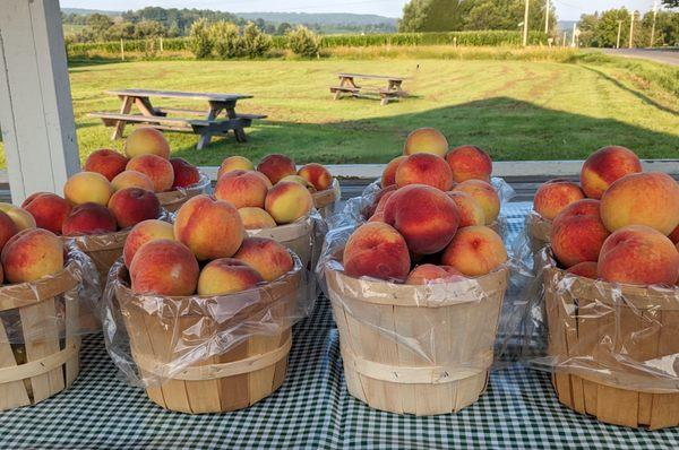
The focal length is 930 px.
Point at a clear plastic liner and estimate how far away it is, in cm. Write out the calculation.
Location: (195, 325)
Edges: (106, 340), (315, 300)
Span in pixels = √((315 − 106)² + (340 − 300)²) = 213 px
Physical span ≈ 23.8 cm
Depth = focal length × physical span ÷ span in pixels = 930 × 23.8 ÷ 213 = 103.9 cm
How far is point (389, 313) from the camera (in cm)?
100.6
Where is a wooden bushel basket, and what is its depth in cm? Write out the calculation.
Location: (195, 329)
Edges: (131, 345), (290, 347)
Span in pixels = √((290 − 131)² + (347 − 345)²) = 159 px
Physical span ≈ 17.9 cm
Depth = focal length × physical span ÷ span in pixels = 930 × 17.9 ÷ 159 = 104.7 cm
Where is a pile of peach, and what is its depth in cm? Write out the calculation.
Location: (200, 253)
Edges: (123, 253), (291, 256)
Span in pixels = √((291 − 123)² + (256 − 253)²) = 168 px
Physical span ≈ 19.9 cm
Depth = focal length × physical span ÷ span in pixels = 930 × 19.9 ÷ 168 = 110.2 cm
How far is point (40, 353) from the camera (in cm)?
108.8
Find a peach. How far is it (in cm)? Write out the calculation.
Location: (422, 217)
Edges: (390, 196), (452, 238)
Span in pixels = √((452 − 390)² + (238 − 196)²) = 75 px
Physical span ≈ 8.5 cm
Depth = focal length × physical span ÷ span in pixels = 930 × 8.5 ÷ 75 = 105.4 cm
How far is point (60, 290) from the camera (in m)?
1.092
